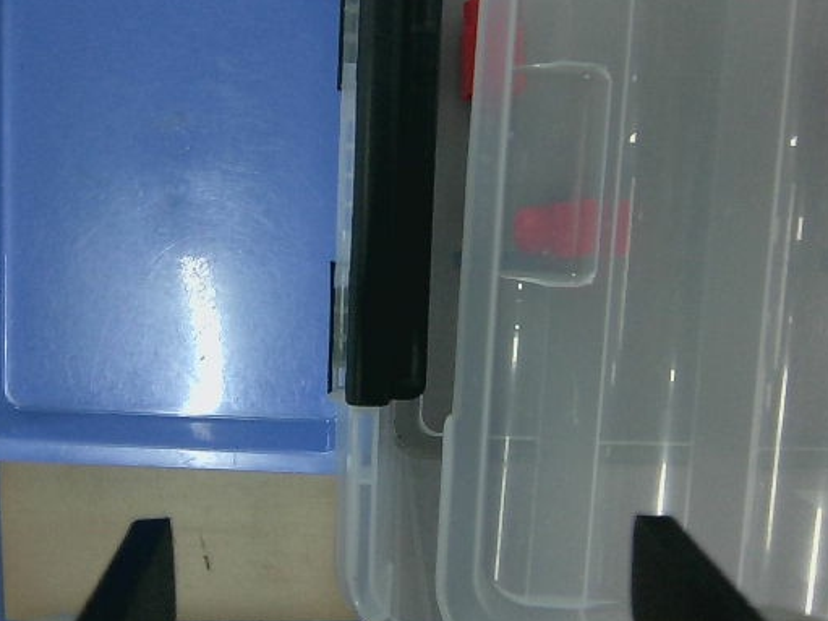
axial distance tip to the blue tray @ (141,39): 0.308 m.
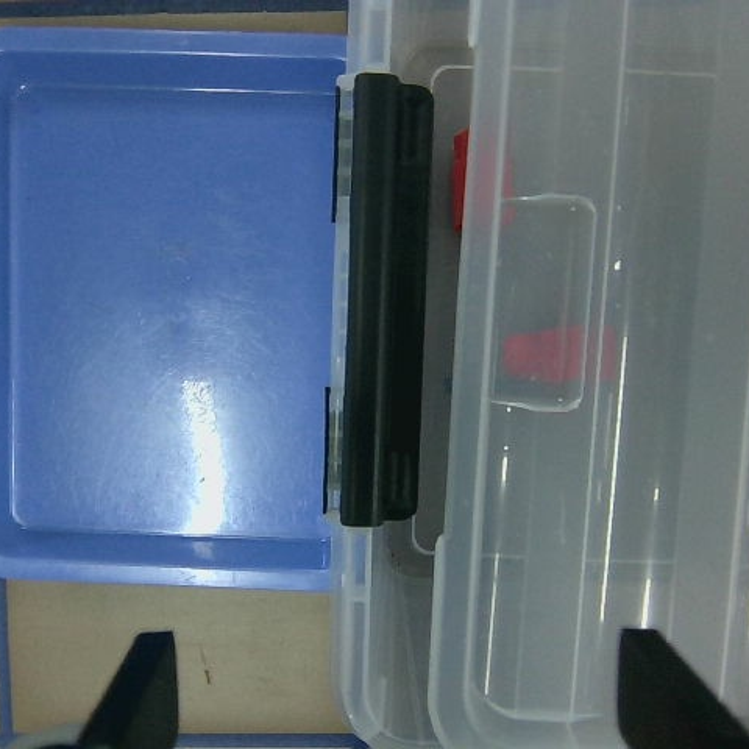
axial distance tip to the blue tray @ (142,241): 0.307 m.
